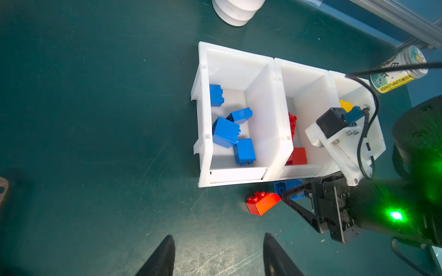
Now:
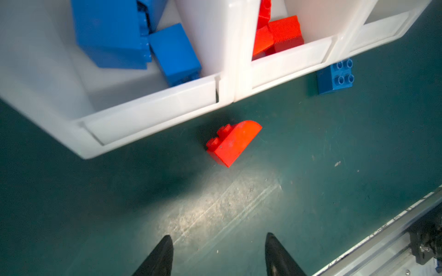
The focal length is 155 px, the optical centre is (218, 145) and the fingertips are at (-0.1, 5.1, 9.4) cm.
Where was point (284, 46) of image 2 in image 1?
[297, 162]
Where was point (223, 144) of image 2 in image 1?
[260, 201]
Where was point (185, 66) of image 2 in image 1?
[249, 157]
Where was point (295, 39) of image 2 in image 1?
[303, 160]
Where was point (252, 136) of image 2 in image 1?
[275, 203]
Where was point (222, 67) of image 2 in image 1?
[270, 165]
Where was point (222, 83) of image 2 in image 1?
[267, 172]
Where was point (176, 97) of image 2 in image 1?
[248, 172]
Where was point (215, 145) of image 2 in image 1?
[255, 201]
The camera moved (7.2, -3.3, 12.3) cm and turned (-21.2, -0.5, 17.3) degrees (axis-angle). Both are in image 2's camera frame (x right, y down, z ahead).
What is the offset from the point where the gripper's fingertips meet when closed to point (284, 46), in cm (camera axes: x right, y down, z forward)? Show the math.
Same point in image 1: (297, 162)
Lens distortion: small, but non-square pixels can throw off triangulation
Depth by eye ≈ 16.0 cm
Right of the camera ≈ 6.8 cm
Down from the camera ≈ -9.6 cm
Offset = (right, down, depth) - fingertips = (6.8, -9.6, 16.0) - (-0.1, 5.1, 9.4) = (6.9, -14.7, 6.6) cm
Would closing now pinch that exact spot? no
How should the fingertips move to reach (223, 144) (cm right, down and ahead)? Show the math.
Same point in image 1: (260, 201)
Lens distortion: small
Without the rotation = (260, 201) rotated by (21.2, 0.5, -17.3) degrees = (265, 128)
Shift in x = 265 - 223 = 42 px
Pixels from centre = 265 - 218 = 47 px
Depth = (focal length × move right - pixels from centre × move ahead) / shift = (155 × 7.2 - 47 × 12.3) / 42 = (1116 - 578.1) / 42 = 537.9 / 42 = 12.8 cm
Right of the camera = (x - centre x) × depth / focal length = (223 - 218) × 12.8 / 155 = 0.4 cm
Down from the camera = (y - centre y) × depth / focal length = (144 - 145) × 12.8 / 155 = -0.1 cm
Offset = (right, down, depth) - fingertips = (0.4, -0.1, 12.8) - (-0.1, 5.1, 9.4) = (0.5, -5.2, 3.4) cm
Would closing now pinch that exact spot? no
